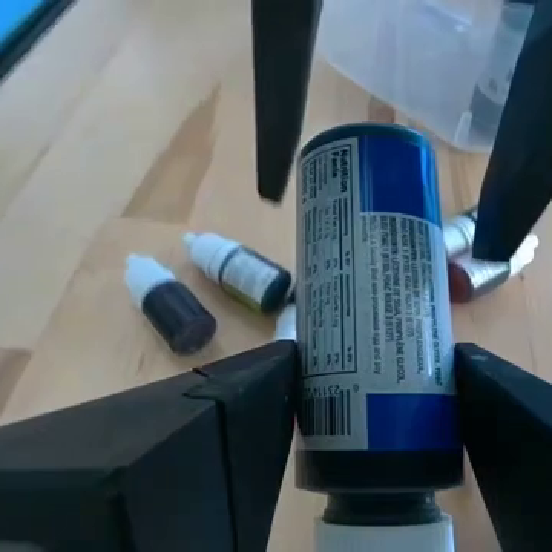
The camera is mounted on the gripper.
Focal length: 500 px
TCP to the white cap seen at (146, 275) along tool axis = 8 cm
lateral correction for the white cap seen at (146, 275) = Left
